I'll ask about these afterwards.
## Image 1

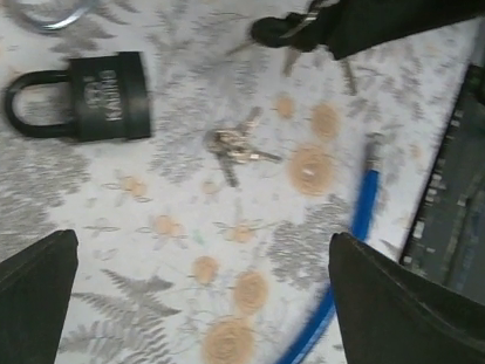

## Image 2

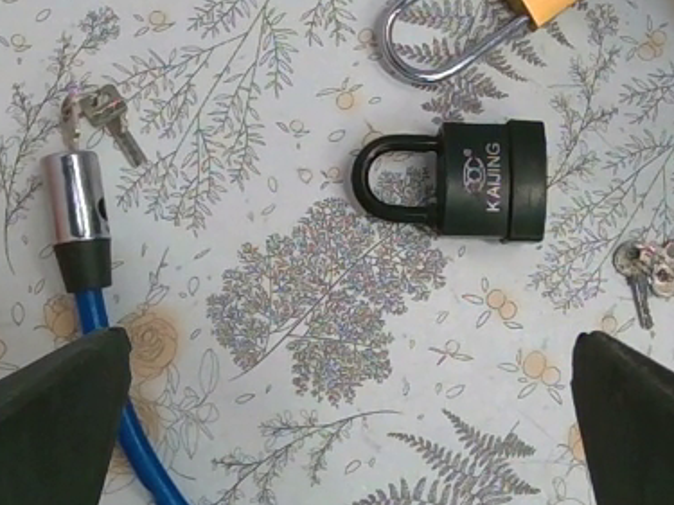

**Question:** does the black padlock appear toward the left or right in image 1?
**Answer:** left

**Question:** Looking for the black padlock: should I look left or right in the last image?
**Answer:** right

